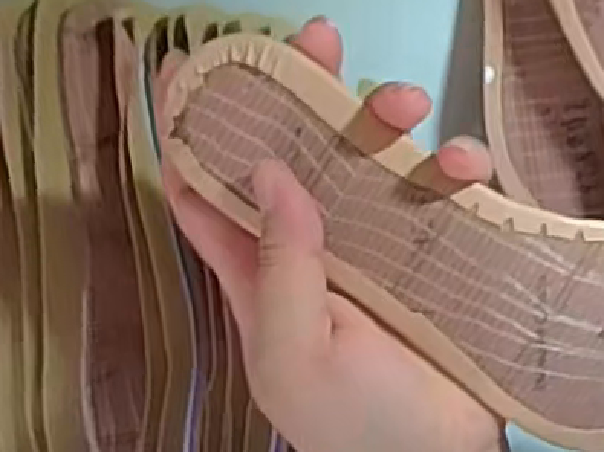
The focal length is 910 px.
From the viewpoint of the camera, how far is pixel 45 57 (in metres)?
0.401

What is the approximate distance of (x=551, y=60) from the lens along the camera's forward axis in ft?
1.248

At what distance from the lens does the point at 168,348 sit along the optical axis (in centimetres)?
36.8

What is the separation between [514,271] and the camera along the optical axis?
0.275m

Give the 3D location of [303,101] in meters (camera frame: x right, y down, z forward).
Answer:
(0.001, -0.038, 0.282)

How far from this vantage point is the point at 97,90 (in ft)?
1.340

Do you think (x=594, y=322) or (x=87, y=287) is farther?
(x=87, y=287)

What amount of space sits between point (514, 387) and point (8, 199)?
0.224 metres

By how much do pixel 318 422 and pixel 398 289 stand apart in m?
0.048

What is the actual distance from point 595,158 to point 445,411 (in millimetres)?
157

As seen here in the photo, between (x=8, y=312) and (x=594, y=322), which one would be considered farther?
(x=8, y=312)

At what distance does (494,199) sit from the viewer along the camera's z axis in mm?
278

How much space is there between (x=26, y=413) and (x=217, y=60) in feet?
0.591

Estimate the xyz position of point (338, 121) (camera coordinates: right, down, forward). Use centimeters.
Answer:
(1.2, -3.2, 28.3)

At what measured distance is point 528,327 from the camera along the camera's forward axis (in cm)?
27.6

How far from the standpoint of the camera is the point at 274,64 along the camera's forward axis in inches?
11.08

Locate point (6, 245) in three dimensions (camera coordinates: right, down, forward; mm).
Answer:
(-115, 8, 387)

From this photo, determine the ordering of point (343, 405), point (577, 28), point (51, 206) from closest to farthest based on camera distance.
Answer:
1. point (343, 405)
2. point (577, 28)
3. point (51, 206)

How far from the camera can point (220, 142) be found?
0.947ft

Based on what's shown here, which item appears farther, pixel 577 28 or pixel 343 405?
pixel 577 28

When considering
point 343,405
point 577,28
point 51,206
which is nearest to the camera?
point 343,405

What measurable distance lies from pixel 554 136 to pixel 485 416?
147mm

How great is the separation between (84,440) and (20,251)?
80mm
